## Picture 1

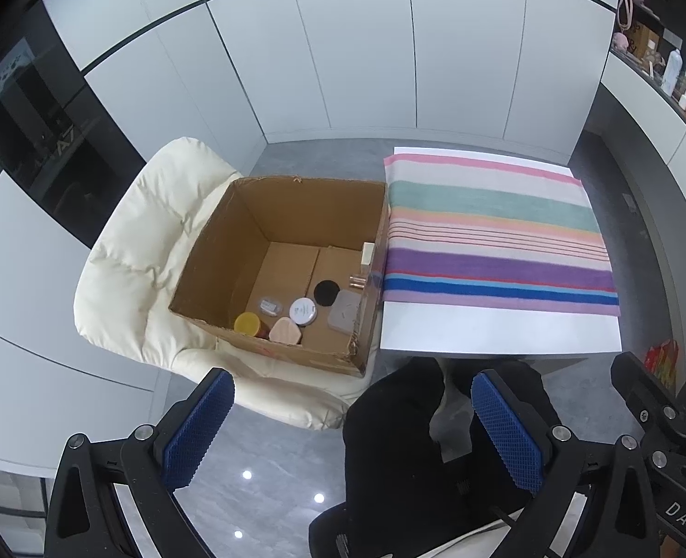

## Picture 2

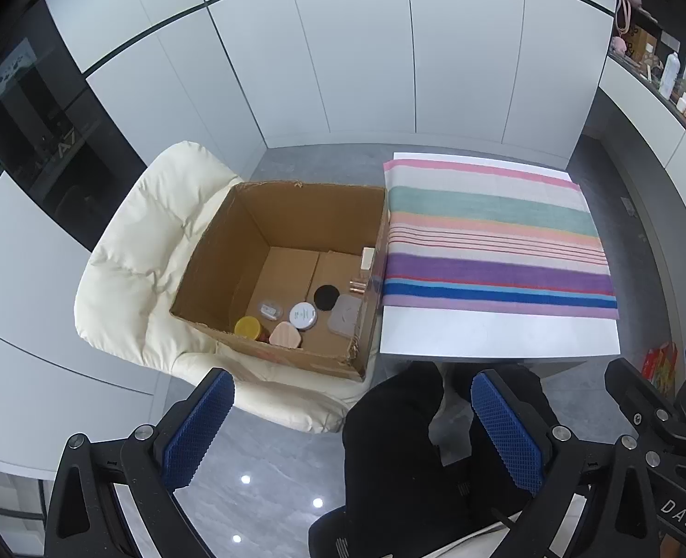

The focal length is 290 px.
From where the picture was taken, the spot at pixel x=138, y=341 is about 438 mm away.
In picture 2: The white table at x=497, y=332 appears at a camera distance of 467 mm.
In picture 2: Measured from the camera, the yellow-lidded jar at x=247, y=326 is 523 mm away.
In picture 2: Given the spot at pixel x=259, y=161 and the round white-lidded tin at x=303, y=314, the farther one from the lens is the spot at pixel x=259, y=161.
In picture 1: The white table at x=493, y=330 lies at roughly 465 mm from the camera.
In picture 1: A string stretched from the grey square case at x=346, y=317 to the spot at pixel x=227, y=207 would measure 311 mm.
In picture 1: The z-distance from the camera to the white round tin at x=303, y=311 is 562 mm.
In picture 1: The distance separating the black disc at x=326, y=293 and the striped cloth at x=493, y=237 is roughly 376 mm.
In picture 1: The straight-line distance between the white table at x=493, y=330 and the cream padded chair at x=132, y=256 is 728 mm.
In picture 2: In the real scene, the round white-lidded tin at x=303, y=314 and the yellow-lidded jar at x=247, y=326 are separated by 114 mm, point to point.
